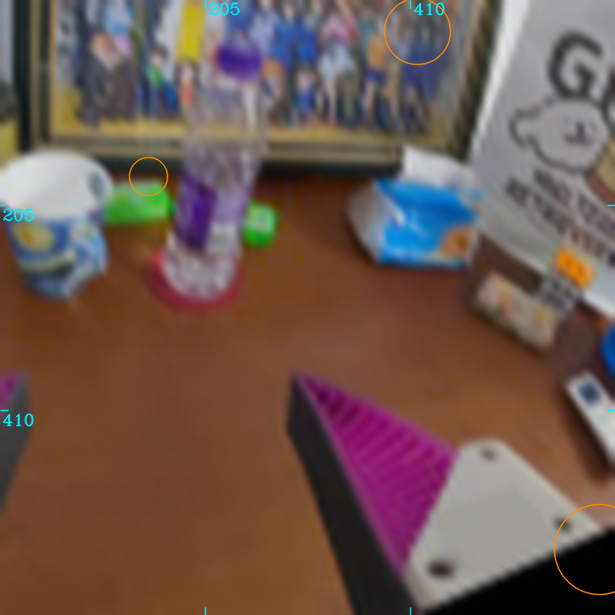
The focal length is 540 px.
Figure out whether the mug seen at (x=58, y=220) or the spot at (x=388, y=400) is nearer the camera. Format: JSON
{"answer": "mug seen at (x=58, y=220)"}

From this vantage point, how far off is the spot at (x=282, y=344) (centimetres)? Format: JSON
{"answer_cm": 48.1}

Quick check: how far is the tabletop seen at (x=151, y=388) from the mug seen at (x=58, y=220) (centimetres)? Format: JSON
{"answer_cm": 14.9}

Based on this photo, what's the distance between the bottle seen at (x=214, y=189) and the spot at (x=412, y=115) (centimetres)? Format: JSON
{"answer_cm": 39.6}

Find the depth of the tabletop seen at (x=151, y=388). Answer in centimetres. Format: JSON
{"answer_cm": 41.2}

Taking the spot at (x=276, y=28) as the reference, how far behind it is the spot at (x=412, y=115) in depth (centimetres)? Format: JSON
{"answer_cm": 14.1}

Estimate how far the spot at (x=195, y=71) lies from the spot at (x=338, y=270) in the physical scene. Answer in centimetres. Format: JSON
{"answer_cm": 26.5}

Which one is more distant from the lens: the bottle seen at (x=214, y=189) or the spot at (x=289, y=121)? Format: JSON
{"answer": "spot at (x=289, y=121)"}

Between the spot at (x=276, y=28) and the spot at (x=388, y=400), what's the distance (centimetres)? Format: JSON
{"answer_cm": 40.6}

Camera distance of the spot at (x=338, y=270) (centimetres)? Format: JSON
{"answer_cm": 56.8}

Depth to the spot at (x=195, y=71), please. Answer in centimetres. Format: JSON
{"answer_cm": 54.0}

